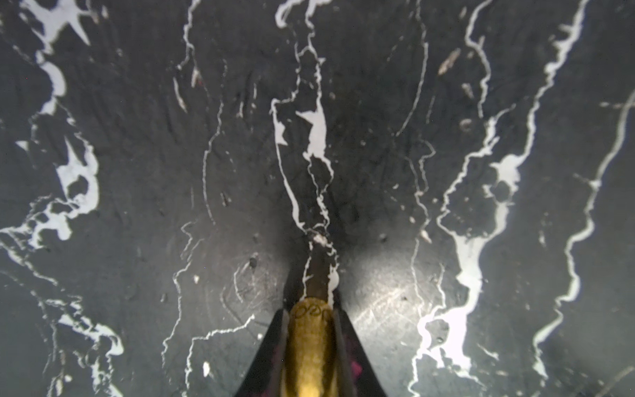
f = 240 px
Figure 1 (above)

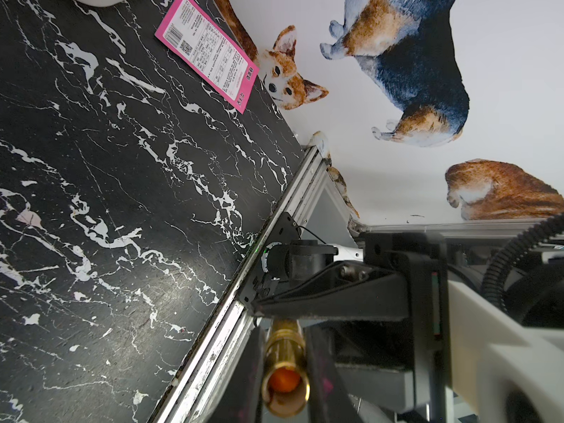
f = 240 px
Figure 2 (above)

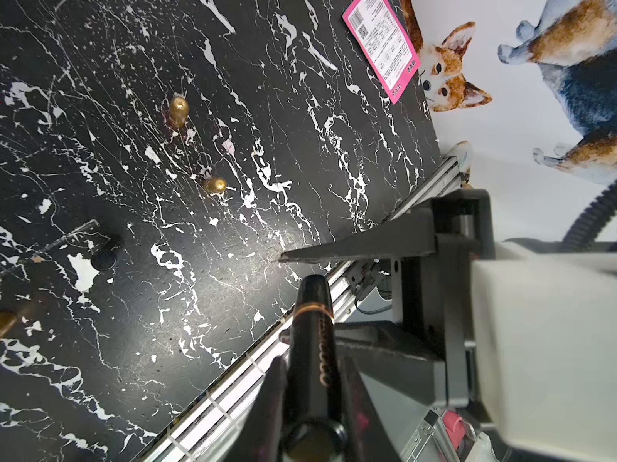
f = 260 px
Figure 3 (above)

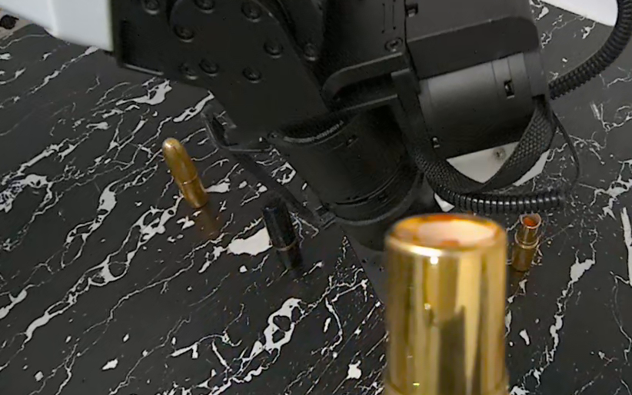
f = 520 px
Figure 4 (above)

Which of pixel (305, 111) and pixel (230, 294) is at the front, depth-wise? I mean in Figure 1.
pixel (305, 111)

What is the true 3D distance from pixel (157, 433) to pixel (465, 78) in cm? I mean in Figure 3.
about 77.0cm

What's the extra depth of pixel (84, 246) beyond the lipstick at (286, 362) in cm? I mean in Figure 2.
about 20.5cm

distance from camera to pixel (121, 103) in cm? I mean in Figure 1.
about 7.8cm

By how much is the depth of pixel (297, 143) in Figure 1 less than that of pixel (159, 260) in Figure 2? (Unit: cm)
26.4cm

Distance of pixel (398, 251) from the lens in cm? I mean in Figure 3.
about 12.5cm

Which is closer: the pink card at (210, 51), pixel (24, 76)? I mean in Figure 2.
pixel (24, 76)

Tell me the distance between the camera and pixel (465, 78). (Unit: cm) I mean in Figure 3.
about 50.6cm

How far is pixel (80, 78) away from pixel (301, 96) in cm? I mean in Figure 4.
about 55.3cm

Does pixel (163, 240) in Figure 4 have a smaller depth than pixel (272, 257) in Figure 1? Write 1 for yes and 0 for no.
0

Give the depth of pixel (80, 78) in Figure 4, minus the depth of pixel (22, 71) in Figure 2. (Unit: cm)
41.1cm

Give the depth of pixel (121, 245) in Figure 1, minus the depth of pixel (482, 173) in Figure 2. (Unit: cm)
-37.0cm

